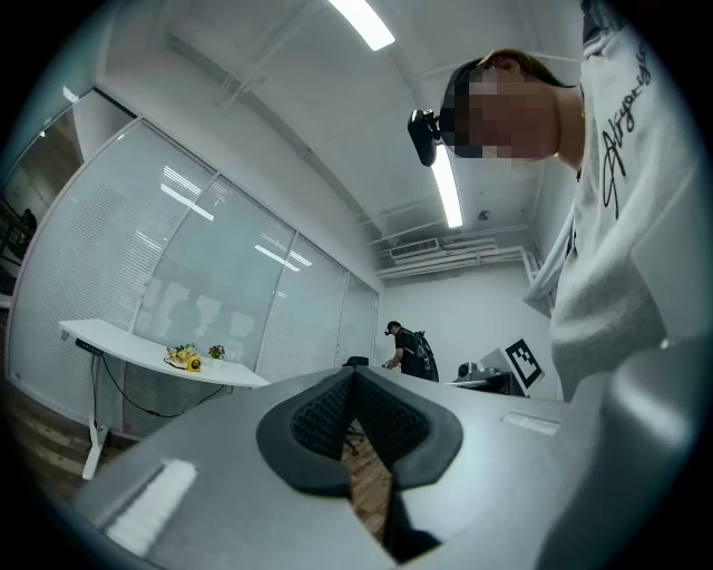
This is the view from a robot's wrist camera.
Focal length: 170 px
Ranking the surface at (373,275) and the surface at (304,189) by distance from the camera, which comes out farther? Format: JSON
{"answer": "surface at (373,275)"}

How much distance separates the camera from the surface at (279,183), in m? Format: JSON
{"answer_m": 1.75}

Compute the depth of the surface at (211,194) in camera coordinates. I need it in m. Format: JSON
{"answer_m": 1.13}

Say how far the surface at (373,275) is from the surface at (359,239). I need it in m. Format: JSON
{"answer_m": 0.78}

